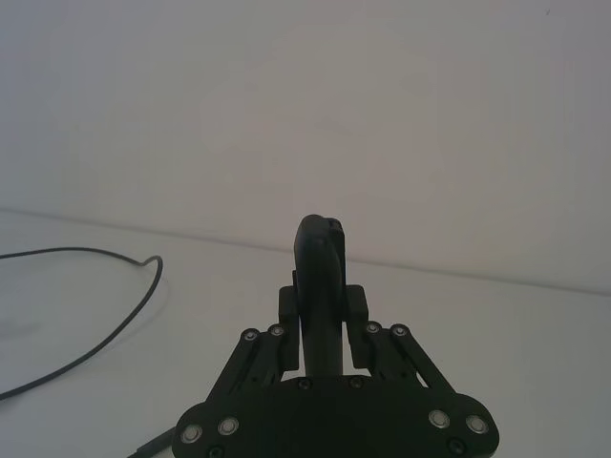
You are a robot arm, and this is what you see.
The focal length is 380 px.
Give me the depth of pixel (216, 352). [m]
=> 0.319 m
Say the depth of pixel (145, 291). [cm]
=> 41.5 cm
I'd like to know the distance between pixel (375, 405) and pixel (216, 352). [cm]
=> 24.2 cm
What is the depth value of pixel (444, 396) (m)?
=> 0.107 m
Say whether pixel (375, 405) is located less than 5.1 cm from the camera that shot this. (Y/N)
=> N
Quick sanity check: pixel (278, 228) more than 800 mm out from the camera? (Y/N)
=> N
